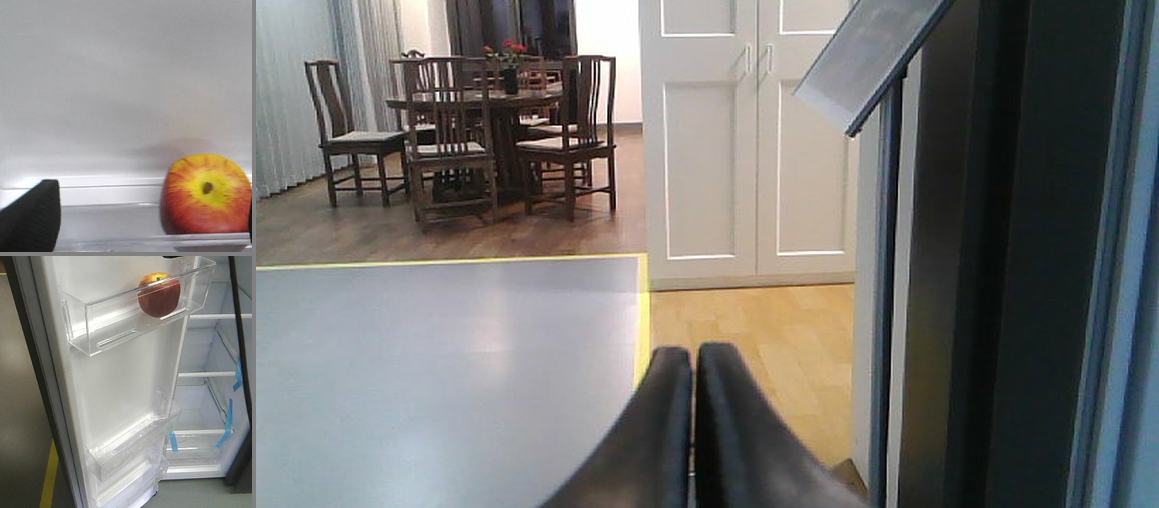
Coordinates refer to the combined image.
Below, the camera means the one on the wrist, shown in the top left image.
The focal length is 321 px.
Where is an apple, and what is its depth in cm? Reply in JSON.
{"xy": [206, 196], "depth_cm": 22.0}
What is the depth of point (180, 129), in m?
0.25
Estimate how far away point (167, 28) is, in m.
0.18
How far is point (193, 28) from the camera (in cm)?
18.2
